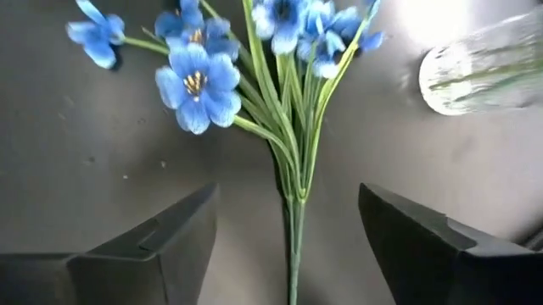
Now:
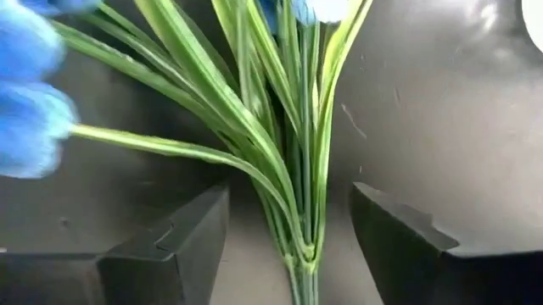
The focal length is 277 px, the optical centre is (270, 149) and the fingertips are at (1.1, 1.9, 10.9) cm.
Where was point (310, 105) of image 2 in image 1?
[312, 116]
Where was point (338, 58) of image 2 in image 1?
[327, 95]
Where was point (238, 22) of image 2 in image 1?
[286, 72]
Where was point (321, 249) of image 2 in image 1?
[308, 193]
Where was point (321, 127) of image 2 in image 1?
[316, 129]
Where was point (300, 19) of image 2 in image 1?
[313, 73]
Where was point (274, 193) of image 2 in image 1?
[288, 158]
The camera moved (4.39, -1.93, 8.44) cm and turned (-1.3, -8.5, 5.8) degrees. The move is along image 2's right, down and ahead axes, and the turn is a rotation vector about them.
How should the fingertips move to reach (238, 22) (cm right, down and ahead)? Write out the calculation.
Match in image 1: (286, 72)
Lens distortion: small
With the camera's turn undone = (286, 72) rotated by (1.3, 8.5, -5.8) degrees = (320, 60)
Disparity in x = 320 − 238 = 82 px
Pixels from centre = 320 − 270 = 50 px
Depth = (focal length × move right − pixels from centre × move ahead) / disparity = (277 × 4.39 − 50 × 8.44) / 82 = (1216.03 − 422) / 82 = 794.03 / 82 = 9.7 cm
Right of the camera = (x − centre x) × depth / focal length = (238 − 270) × 9.7 / 277 = -1.1 cm
Down from the camera = (y − centre y) × depth / focal length = (22 − 149) × 9.7 / 277 = -4.4 cm
Offset = (right, down, depth) − fingertips = (-1.1, -4.4, 9.7) − (1.1, 1.9, 10.9) = (-2.2, -6.3, -1.2) cm
Between the fingers? no
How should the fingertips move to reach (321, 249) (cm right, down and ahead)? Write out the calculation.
Match in image 1: (308, 193)
Lens distortion: small
With the camera's turn undone = (308, 193) rotated by (1.3, 8.5, -5.8) degrees = (355, 182)
Disparity in y = 182 − 249 = -67 px
Pixels from centre = 182 − 149 = 33 px
Depth = (focal length × move down − pixels from centre × move ahead) / disparity = (277 × (-1.93) − 33 × 8.44) / (-67) = (-534.61 − 278.52) / (-67) = -813.13 / (-67) = 12.1 cm
Right of the camera = (x − centre x) × depth / focal length = (321 − 270) × 12.1 / 277 = 2.2 cm
Down from the camera = (y − centre y) × depth / focal length = (249 − 149) × 12.1 / 277 = 4.4 cm
Offset = (right, down, depth) − fingertips = (2.2, 4.4, 12.1) − (1.1, 1.9, 10.9) = (1.1, 2.5, 1.2) cm
Between the fingers? no
